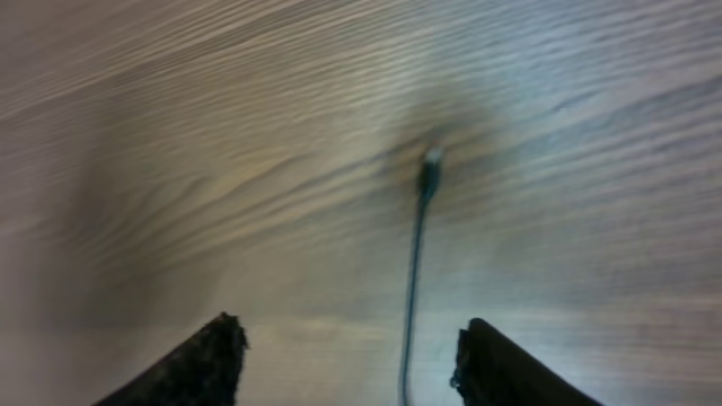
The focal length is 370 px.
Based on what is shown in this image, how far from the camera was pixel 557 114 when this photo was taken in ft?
0.648

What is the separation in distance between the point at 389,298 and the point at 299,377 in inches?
4.06

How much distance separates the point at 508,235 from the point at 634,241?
65 millimetres

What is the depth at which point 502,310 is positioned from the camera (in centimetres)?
22.7

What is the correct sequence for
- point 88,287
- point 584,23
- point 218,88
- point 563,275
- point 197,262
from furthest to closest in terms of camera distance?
point 88,287 → point 197,262 → point 218,88 → point 563,275 → point 584,23

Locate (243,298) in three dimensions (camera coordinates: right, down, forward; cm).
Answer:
(-8.9, 7.5, 28.3)

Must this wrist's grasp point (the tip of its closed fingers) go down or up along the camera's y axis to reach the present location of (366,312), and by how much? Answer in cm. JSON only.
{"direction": "down", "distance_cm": 4.3}

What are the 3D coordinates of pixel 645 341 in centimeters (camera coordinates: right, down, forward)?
(16.4, 8.0, 20.6)

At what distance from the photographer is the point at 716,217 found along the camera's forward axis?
0.609 feet

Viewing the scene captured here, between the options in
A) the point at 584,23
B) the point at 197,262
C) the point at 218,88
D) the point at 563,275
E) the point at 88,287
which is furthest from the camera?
the point at 88,287

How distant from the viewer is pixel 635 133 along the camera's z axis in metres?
0.189

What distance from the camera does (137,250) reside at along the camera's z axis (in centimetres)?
30.5

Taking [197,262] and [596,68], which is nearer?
[596,68]

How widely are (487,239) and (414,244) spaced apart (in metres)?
0.045

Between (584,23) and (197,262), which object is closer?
(584,23)

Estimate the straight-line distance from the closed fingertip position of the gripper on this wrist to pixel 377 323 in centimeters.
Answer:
16.7

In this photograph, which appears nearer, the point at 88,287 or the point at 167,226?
the point at 167,226

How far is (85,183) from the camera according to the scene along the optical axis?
1.009 ft

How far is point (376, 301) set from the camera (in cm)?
25.0

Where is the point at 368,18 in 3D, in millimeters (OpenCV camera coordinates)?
(6, -109, 217)

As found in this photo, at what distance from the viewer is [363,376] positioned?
26.5 cm

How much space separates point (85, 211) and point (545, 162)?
36.0cm

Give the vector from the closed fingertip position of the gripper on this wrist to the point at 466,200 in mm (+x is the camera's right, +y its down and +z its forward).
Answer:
(65, -36, 125)

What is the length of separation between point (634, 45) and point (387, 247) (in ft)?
0.563

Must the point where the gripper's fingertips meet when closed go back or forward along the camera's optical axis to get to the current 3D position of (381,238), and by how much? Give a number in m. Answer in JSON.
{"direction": "forward", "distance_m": 0.146}

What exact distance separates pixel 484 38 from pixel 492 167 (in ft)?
0.234

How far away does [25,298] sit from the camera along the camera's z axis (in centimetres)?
35.9
